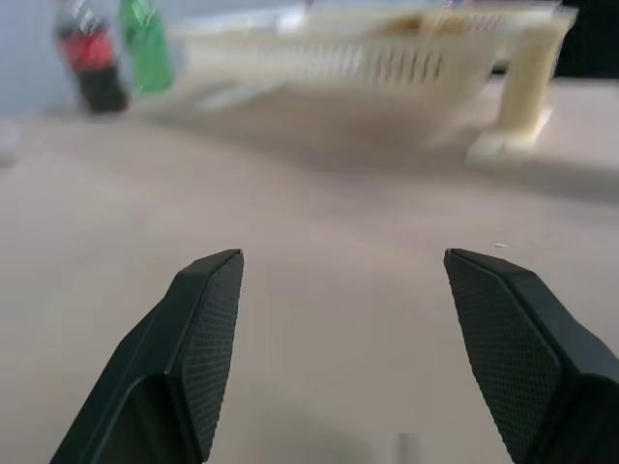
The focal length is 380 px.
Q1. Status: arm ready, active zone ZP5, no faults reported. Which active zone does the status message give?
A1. Zone ZP5

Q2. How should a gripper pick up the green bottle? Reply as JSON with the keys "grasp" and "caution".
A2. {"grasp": "Close the jaws around the sides of the body and lift straight up", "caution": "Squeeze gently and avoid knocking over the bottle beside it"}

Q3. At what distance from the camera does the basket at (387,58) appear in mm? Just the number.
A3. 306

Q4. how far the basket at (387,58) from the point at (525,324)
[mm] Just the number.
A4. 288

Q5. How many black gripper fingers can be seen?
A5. There are two black gripper fingers.

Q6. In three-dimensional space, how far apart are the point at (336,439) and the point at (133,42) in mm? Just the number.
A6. 600

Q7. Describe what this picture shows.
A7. A blurry view between two black gripper fingers shows a pale tabletop with a cream-colored basket and a couple of bottles toward the back.

